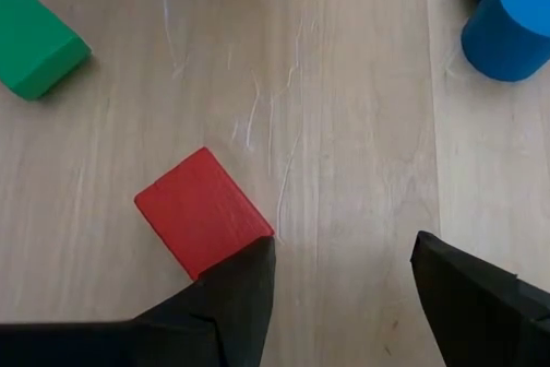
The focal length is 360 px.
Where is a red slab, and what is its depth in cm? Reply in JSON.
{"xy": [205, 220], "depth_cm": 11.4}
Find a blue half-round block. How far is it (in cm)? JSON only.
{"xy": [525, 23], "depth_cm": 12.7}
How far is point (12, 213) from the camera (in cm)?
13.2
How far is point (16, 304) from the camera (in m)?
0.12
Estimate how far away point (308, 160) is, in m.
0.14
